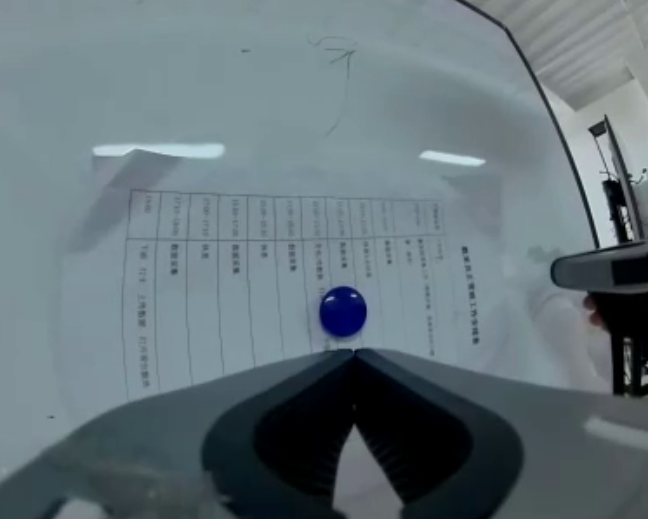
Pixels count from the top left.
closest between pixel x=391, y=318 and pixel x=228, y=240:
Pixel x=228, y=240.
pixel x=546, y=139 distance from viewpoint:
30.4 cm.
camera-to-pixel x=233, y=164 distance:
14.8 cm.
